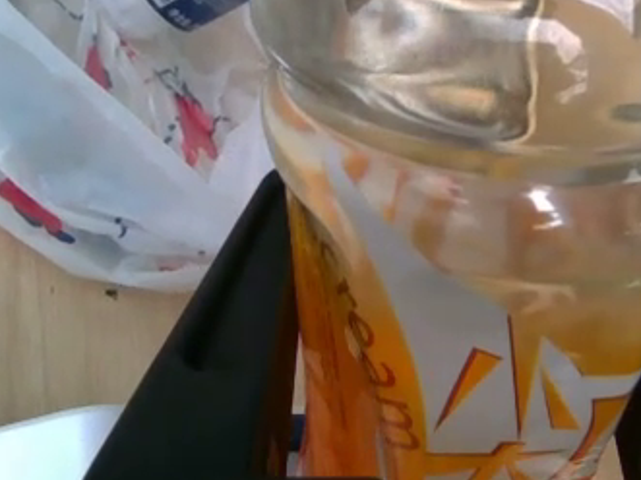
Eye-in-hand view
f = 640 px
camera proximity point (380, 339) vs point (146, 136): Point (380, 339).
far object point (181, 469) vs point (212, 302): Point (212, 302).
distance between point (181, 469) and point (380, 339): 27 millimeters.
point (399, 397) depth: 83 millimeters.
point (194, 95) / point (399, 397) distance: 320 millimeters.
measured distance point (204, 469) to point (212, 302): 26 millimeters.
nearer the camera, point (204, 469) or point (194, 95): Point (204, 469).
